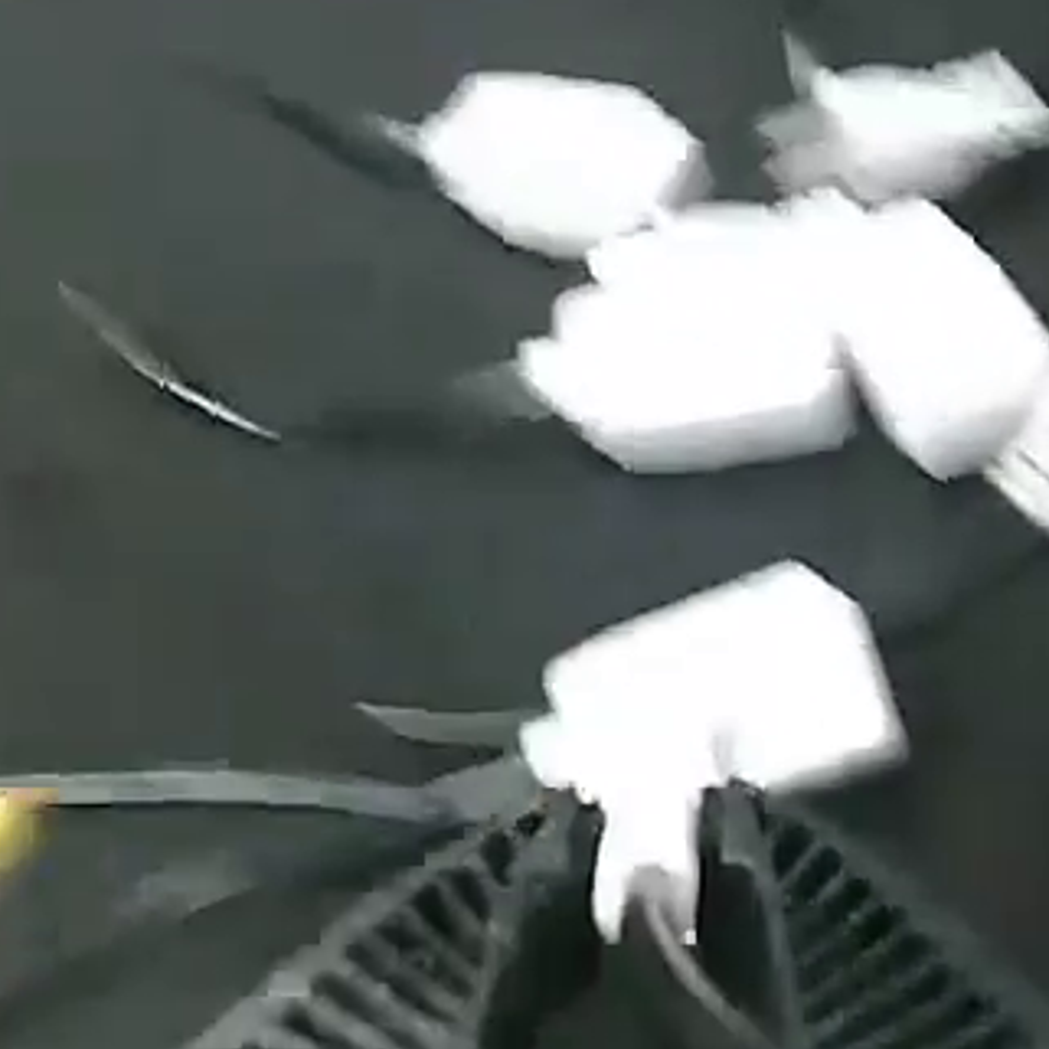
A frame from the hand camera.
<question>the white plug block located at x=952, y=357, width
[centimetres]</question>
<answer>4.5 centimetres</answer>
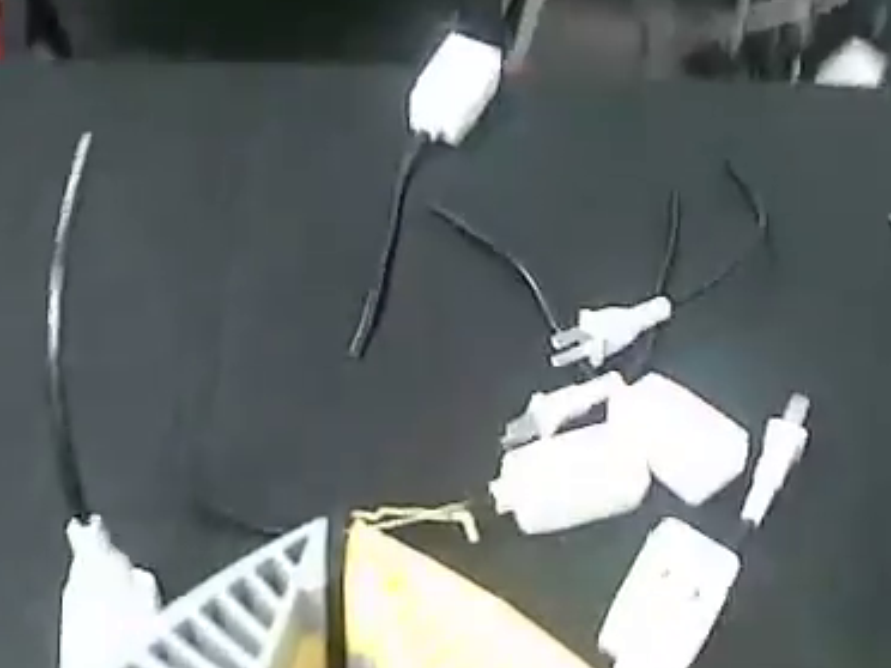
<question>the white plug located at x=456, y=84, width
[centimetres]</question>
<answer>3.7 centimetres</answer>
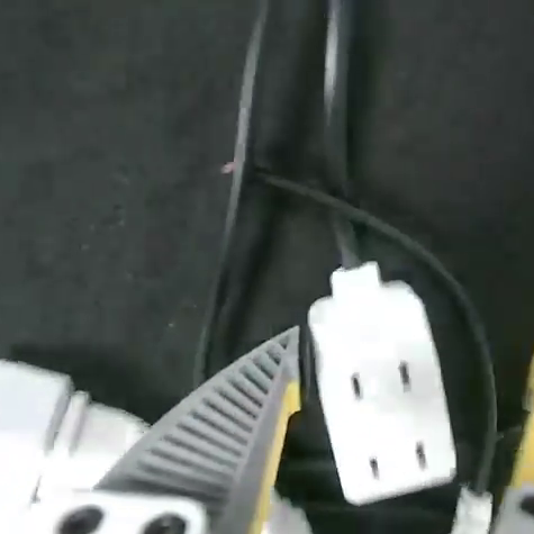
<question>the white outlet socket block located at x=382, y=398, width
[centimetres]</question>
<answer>3.0 centimetres</answer>
